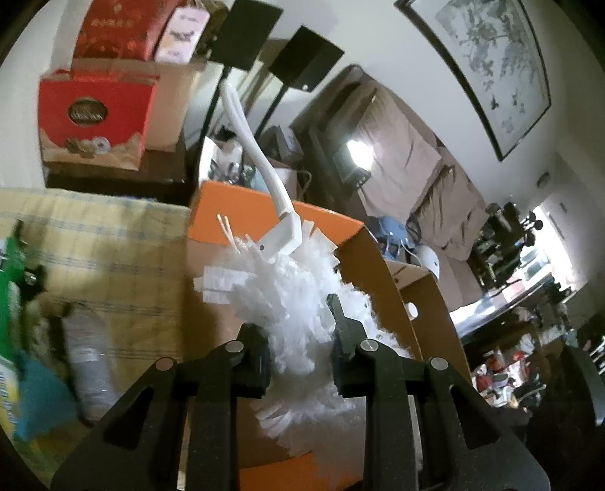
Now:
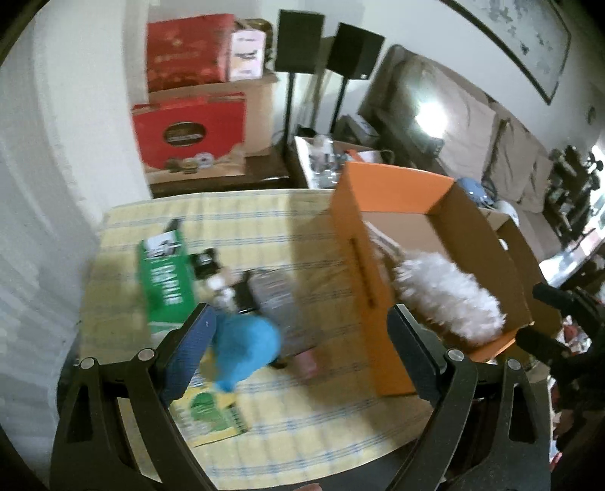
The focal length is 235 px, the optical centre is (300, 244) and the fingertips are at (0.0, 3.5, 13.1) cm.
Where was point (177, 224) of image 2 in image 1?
[21, 226]
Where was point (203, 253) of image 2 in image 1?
[33, 269]
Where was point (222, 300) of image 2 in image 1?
[39, 331]
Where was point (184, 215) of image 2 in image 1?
[34, 215]
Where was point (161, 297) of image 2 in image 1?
out of view
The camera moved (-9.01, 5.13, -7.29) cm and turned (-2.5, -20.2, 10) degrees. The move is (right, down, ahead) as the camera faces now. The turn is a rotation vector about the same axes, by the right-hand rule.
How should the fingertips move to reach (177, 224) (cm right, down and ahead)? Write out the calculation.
Match in image 1: (21, 226)
Lens distortion: too large to triangulate
Depth by eye ~ 28.2 cm
Right of the camera ~ -16.4 cm
Down from the camera ~ -2.7 cm
From the fingertips = (right, down, depth) - fingertips = (-16.4, -2.7, 28.2) - (0.0, 3.5, 13.1) = (-16.4, -6.2, 15.1) cm
Is that point where the fingertips would close? no
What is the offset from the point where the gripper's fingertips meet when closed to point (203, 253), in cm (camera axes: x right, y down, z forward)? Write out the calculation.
Match in image 1: (33, 269)
Lens distortion: too large to triangulate
Depth by eye ~ 27.8 cm
Right of the camera ~ -12.3 cm
Down from the camera ~ 1.1 cm
From the fingertips = (right, down, depth) - fingertips = (-12.3, 1.1, 27.8) - (0.0, 3.5, 13.1) = (-12.3, -2.4, 14.7) cm
Is that point where the fingertips would close? no
